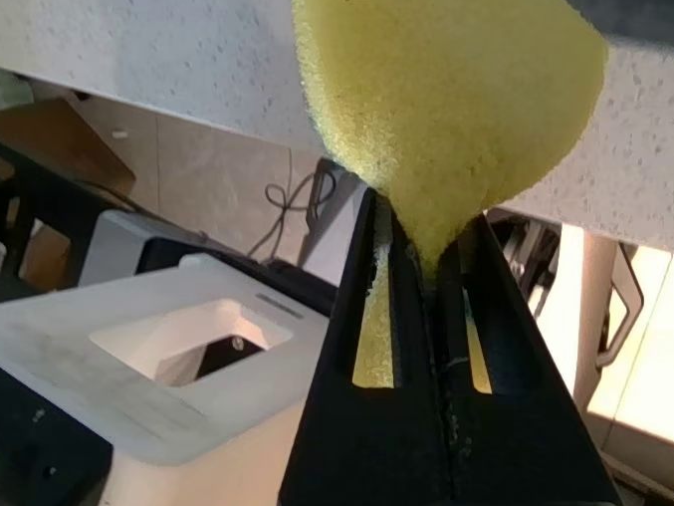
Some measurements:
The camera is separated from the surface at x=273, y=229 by 152.7 centimetres.
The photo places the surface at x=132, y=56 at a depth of 45.2 centimetres.
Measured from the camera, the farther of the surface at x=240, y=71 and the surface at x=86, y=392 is the surface at x=240, y=71.
